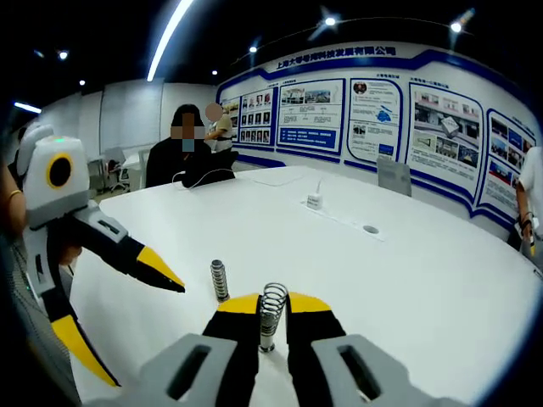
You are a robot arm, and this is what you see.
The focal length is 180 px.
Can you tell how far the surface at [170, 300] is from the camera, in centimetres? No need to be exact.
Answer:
Around 17 centimetres.
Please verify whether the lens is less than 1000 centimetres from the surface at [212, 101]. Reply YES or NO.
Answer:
YES.
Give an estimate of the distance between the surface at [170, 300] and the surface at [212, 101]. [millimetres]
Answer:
Around 5188 millimetres.
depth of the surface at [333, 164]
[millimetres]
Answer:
Approximately 2262 millimetres.
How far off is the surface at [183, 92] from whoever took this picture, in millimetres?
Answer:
Roughly 3422 millimetres.
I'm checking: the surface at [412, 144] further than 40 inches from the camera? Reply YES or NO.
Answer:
YES.
